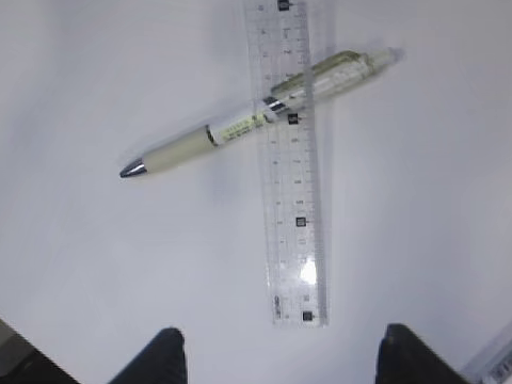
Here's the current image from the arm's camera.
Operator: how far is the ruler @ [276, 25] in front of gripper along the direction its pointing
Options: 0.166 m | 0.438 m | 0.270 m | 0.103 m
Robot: 0.166 m
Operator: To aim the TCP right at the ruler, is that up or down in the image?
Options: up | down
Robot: up
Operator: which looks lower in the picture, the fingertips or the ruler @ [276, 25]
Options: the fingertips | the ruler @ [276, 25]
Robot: the fingertips
